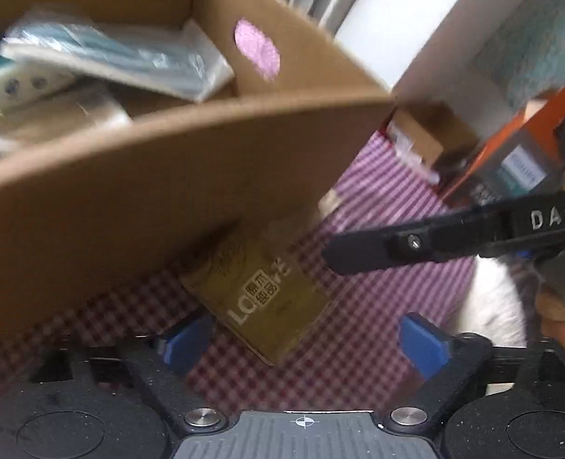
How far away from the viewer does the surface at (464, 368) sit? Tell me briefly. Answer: In camera coordinates, the surface at (464, 368) has a depth of 0.074 m.
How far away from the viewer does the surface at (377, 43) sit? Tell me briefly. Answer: In camera coordinates, the surface at (377, 43) has a depth of 0.869 m.
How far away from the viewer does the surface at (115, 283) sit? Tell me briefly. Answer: In camera coordinates, the surface at (115, 283) has a depth of 0.175 m.
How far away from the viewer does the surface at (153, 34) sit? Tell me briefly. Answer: In camera coordinates, the surface at (153, 34) has a depth of 0.279 m.
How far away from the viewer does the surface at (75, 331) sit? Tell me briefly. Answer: In camera coordinates, the surface at (75, 331) has a depth of 0.161 m.
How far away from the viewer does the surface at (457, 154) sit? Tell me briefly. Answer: In camera coordinates, the surface at (457, 154) has a depth of 0.983 m.
